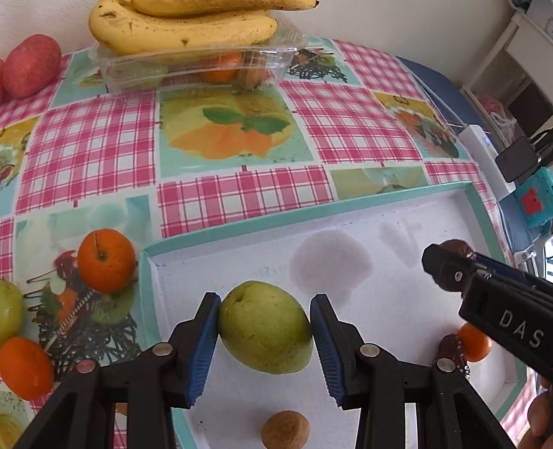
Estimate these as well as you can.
1. What is the true 3D distance from the spot at column 80, row 279 to the spot at column 450, row 44? (Unit: mm)
687 millimeters
2. From where this photo was taken, how far away is the small brown round fruit at column 285, row 431? (Unit: mm)
106 millimeters
3. What's the range from the camera to the spot at column 276, row 365? (Unit: mm)
101 millimeters
